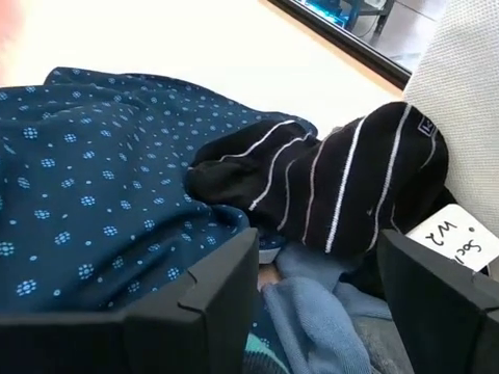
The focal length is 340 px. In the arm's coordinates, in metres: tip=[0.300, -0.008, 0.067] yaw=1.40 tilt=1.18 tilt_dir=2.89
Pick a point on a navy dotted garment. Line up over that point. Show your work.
Navy dotted garment: pixel (85, 230)
Going straight down, the gripper lands at: (285, 330)
Error right in the image ~ -0.082 m
Error up in the image ~ 0.010 m
Image right, in the arm's axes = (cos(yaw), sin(yaw)) = (cos(1.40), sin(1.40)) = (0.170, 0.985)
Image up, in the arm's axes = (-sin(yaw), cos(yaw)) = (-0.985, 0.170)
Move = error right * image right + error up * image up = -0.082 * (0.170, 0.985) + 0.010 * (-0.985, 0.170) = (-0.024, -0.079) m
Goal = tip + move = (0.300, -0.008) + (-0.024, -0.079) = (0.276, -0.087) m
Length of the move = sqrt((-0.024)**2 + (-0.079)**2) = 0.083 m
Lined up already (within 0.02 m)? 0.083 >= 0.02, so no
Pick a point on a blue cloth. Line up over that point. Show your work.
Blue cloth: pixel (314, 302)
Going straight down, the gripper lands at: (285, 330)
Error right in the image ~ 0.012 m
Error up in the image ~ 0.011 m
Image right, in the arm's axes = (cos(yaw), sin(yaw)) = (cos(1.40), sin(1.40)) = (0.170, 0.985)
Image up, in the arm's axes = (-sin(yaw), cos(yaw)) = (-0.985, 0.170)
Move = error right * image right + error up * image up = 0.012 * (0.170, 0.985) + 0.011 * (-0.985, 0.170) = (-0.009, 0.014) m
Goal = tip + move = (0.300, -0.008) + (-0.009, 0.014) = (0.291, 0.006) m
Length of the move = sqrt((-0.009)**2 + 0.014**2) = 0.017 m
Lined up already (within 0.02 m)? 0.017 < 0.02, so yes
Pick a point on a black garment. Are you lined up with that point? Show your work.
Black garment: pixel (341, 187)
Going straight down, the gripper lands at: (285, 330)
Error right in the image ~ 0.018 m
Error up in the image ~ 0.053 m
Image right, in the arm's axes = (cos(yaw), sin(yaw)) = (cos(1.40), sin(1.40)) = (0.170, 0.985)
Image up, in the arm's axes = (-sin(yaw), cos(yaw)) = (-0.985, 0.170)
Move = error right * image right + error up * image up = 0.018 * (0.170, 0.985) + 0.053 * (-0.985, 0.170) = (-0.049, 0.027) m
Goal = tip + move = (0.300, -0.008) + (-0.049, 0.027) = (0.251, 0.019) m
Length of the move = sqrt((-0.049)**2 + 0.027**2) = 0.056 m
Lined up (within 0.02 m)? 0.056 >= 0.02, so no
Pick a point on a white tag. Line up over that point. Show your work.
White tag: pixel (450, 233)
Going straight down, the gripper lands at: (285, 330)
Error right in the image ~ 0.081 m
Error up in the image ~ 0.044 m
Image right, in the arm's axes = (cos(yaw), sin(yaw)) = (cos(1.40), sin(1.40)) = (0.170, 0.985)
Image up, in the arm's axes = (-sin(yaw), cos(yaw)) = (-0.985, 0.170)
Move = error right * image right + error up * image up = 0.081 * (0.170, 0.985) + 0.044 * (-0.985, 0.170) = (-0.030, 0.087) m
Goal = tip + move = (0.300, -0.008) + (-0.030, 0.087) = (0.270, 0.079) m
Length of the move = sqrt((-0.030)**2 + 0.087**2) = 0.092 m
Lined up already (within 0.02 m)? 0.092 >= 0.02, so no
